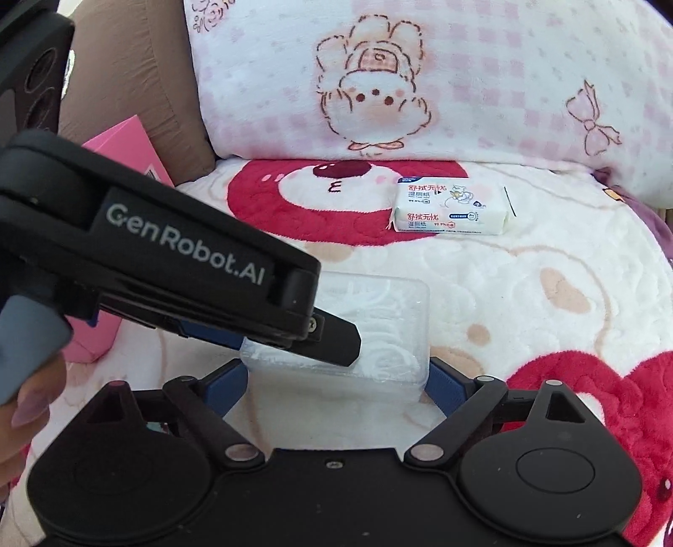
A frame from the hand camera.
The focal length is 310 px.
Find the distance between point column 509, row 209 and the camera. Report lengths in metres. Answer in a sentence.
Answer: In this image, the depth of point column 509, row 209 is roughly 0.185 metres.
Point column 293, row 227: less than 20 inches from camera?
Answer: Yes
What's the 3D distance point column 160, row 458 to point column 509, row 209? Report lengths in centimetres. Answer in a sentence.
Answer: Between point column 160, row 458 and point column 509, row 209, the distance is 22.5 centimetres.
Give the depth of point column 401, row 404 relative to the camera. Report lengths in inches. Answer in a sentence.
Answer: Point column 401, row 404 sits 5.4 inches from the camera.
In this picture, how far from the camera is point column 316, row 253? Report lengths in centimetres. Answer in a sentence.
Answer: The range from the camera to point column 316, row 253 is 21.3 centimetres.
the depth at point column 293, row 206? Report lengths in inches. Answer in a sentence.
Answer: Relative to the camera, point column 293, row 206 sits at a depth of 9.9 inches.
